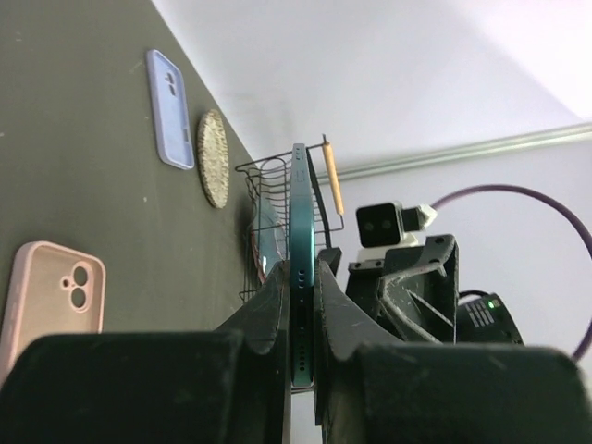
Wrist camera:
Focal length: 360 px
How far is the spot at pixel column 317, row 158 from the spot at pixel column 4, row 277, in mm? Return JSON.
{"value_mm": 816}
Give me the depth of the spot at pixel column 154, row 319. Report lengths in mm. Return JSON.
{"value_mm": 388}
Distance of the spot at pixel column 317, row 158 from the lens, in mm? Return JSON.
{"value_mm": 985}
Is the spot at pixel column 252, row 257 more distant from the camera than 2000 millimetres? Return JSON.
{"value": false}
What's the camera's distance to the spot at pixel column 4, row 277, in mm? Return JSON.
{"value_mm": 233}
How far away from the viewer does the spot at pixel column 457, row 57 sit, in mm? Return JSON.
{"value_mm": 691}
